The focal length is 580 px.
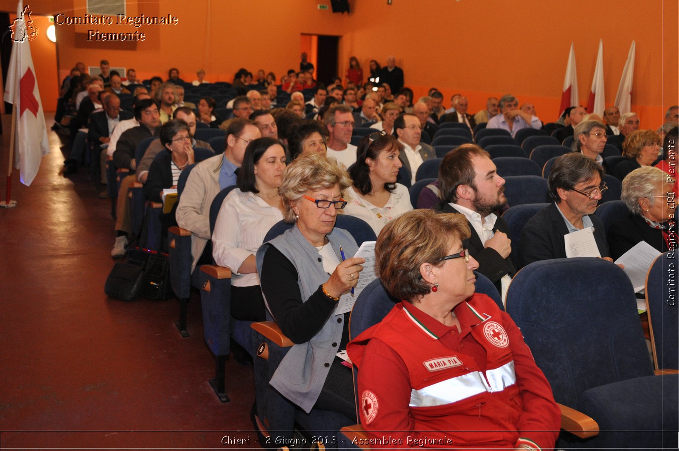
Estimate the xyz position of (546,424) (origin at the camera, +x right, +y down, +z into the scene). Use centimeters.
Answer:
(55, 53, 155)

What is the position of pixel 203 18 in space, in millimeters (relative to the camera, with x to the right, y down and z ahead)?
(-3724, -5676, 15984)

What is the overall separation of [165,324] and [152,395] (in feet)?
2.89

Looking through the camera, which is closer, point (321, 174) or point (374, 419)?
point (374, 419)

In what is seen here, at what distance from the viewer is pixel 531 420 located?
5.08 feet

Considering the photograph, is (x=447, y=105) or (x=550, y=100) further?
(x=447, y=105)

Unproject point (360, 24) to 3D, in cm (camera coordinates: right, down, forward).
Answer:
(63, -608, 1758)

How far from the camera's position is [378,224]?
3.09 metres

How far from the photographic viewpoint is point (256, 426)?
7.89 feet

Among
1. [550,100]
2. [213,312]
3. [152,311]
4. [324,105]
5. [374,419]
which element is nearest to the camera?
[374,419]

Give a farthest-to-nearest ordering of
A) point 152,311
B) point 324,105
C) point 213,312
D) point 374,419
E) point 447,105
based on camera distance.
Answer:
point 447,105 → point 324,105 → point 152,311 → point 213,312 → point 374,419

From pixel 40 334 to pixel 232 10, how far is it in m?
14.6

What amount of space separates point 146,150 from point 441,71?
10.5m

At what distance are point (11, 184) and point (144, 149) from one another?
335cm

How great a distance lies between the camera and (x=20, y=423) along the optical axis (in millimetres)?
2422

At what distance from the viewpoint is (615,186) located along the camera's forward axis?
3.96 metres

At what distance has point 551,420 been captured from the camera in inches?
61.9

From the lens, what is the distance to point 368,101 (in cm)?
845

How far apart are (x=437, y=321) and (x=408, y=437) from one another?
311 mm

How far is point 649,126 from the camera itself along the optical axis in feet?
28.8

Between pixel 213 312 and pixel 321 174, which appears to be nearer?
pixel 321 174

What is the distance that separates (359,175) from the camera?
3225 mm

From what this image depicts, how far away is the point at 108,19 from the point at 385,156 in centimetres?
761
